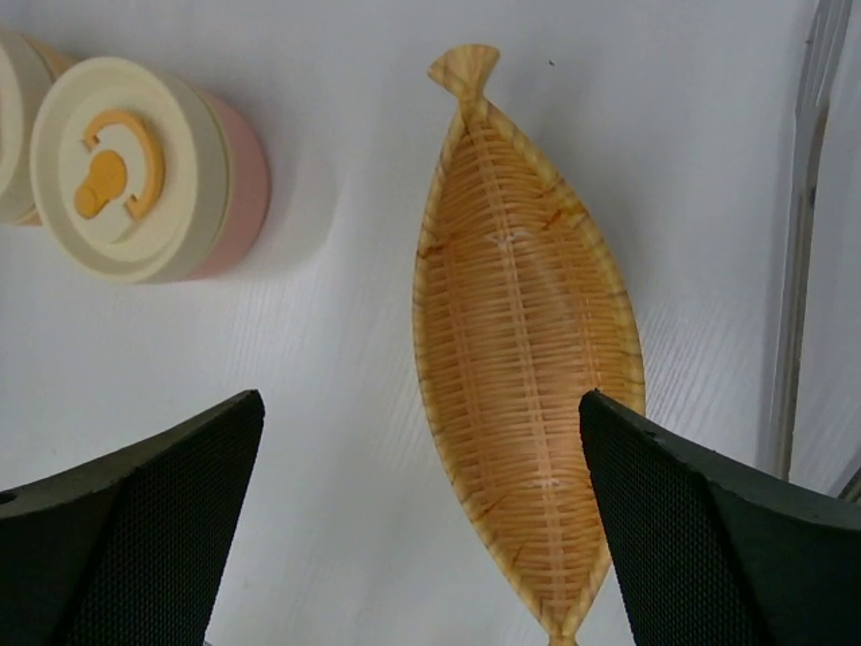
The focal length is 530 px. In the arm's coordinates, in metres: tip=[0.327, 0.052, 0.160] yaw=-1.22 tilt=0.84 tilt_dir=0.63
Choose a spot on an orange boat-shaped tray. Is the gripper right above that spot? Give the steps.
Orange boat-shaped tray: pixel (525, 326)
Going straight down, the gripper lands at: (494, 349)
Error right in the image ≈ 0.015 m
Error up in the image ≈ 0.012 m
Image right, in the arm's axes = (cos(yaw), sin(yaw)) = (cos(-1.22), sin(-1.22)) = (0.344, -0.939)
Image up, in the arm's axes = (-sin(yaw), cos(yaw)) = (0.939, 0.344)
Move = error right × image right + error up × image up = 0.015 × (0.344, -0.939) + 0.012 × (0.939, 0.344) = (0.016, -0.010) m
New position = tip + move = (0.327, 0.052) + (0.016, -0.010) = (0.343, 0.042) m
Length of the move = √(0.016² + (-0.010)²) = 0.019 m
Lined up (within 0.02 m)? 0.019 < 0.02, so yes
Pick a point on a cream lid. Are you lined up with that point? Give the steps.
Cream lid: pixel (127, 154)
Going straight down, the gripper lands at: (494, 349)
Error right in the image ≈ -0.183 m
Error up in the image ≈ 0.099 m
Image right, in the arm's axes = (cos(yaw), sin(yaw)) = (cos(-1.22), sin(-1.22)) = (0.344, -0.939)
Image up, in the arm's axes = (-sin(yaw), cos(yaw)) = (0.939, 0.344)
Move = error right × image right + error up × image up = -0.183 × (0.344, -0.939) + 0.099 × (0.939, 0.344) = (0.030, 0.206) m
New position = tip + move = (0.327, 0.052) + (0.030, 0.206) = (0.357, 0.258) m
Length of the move = √(0.030² + 0.206²) = 0.208 m
Lined up (within 0.02 m)? 0.208 ≥ 0.02, so no
